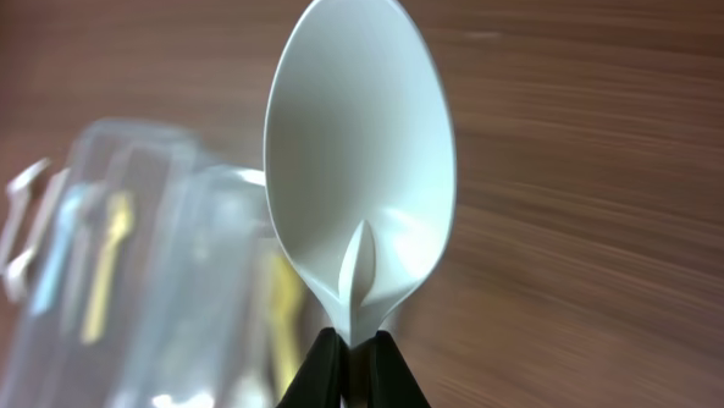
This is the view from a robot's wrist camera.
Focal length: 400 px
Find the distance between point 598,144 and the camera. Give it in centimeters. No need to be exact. Close to 25 centimeters.
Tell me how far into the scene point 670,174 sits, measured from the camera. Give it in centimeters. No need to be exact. The camera is 23 centimeters from point 670,174.
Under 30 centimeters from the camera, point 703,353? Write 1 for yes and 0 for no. 1
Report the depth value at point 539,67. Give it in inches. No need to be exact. It's 11 inches away.
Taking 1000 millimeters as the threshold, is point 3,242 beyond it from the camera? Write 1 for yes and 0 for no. 0
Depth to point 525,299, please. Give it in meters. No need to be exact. Estimated at 0.25 meters.
